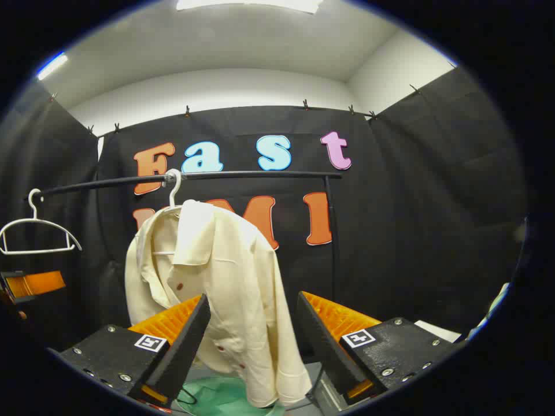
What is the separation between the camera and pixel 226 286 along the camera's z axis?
28.0 centimetres

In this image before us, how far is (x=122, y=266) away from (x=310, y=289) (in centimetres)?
117.0

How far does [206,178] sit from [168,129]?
94.7 cm

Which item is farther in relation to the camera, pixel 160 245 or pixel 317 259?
pixel 317 259

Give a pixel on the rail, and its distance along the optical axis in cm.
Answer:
(224, 175), 42.0 cm

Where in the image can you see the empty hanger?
[36,231]

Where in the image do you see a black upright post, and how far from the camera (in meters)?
[333,242], 0.506 meters

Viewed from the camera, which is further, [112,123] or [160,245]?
[112,123]

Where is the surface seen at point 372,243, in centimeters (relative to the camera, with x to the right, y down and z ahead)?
(60.5, 24.5, 103.9)

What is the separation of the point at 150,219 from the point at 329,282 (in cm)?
97.1

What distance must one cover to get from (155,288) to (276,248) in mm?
695

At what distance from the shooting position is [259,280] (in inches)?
10.02

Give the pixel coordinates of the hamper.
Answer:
(218,398)

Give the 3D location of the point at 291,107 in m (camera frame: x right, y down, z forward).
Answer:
(0.132, -0.821, 1.156)

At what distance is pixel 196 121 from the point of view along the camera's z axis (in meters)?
1.020

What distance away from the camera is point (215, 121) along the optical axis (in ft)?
3.434

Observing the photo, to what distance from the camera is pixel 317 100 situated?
141.9cm

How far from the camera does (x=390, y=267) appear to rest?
3.401 feet

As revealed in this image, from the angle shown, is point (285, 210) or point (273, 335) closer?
point (273, 335)

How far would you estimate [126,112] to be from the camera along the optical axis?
36.65 inches

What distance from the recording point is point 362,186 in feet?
3.584
